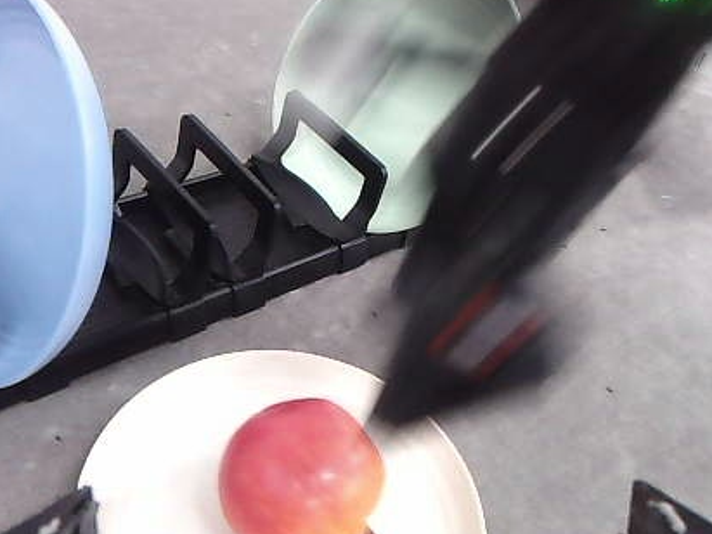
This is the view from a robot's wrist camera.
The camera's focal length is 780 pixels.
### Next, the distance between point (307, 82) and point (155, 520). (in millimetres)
~362 millimetres

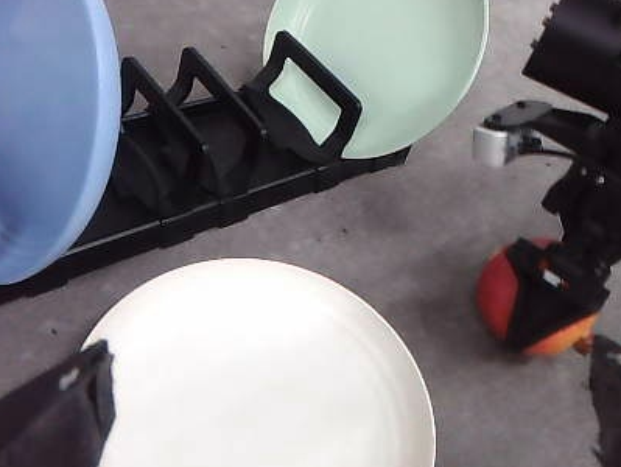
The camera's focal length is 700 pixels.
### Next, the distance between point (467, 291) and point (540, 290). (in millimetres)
~89 millimetres

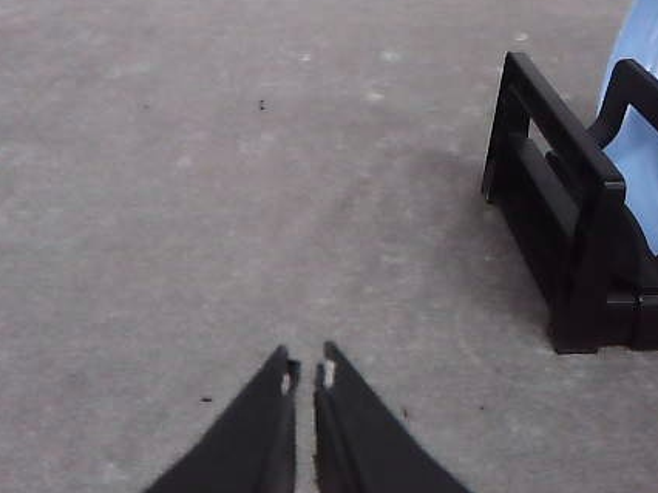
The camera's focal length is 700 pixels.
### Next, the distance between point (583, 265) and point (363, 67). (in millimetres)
~292 millimetres

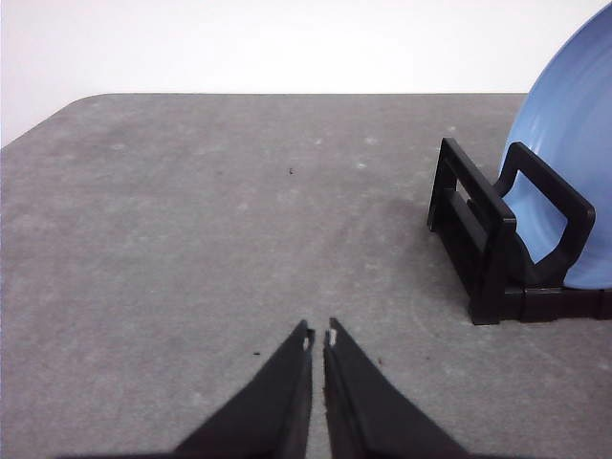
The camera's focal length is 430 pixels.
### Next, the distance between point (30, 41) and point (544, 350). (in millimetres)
~777 millimetres

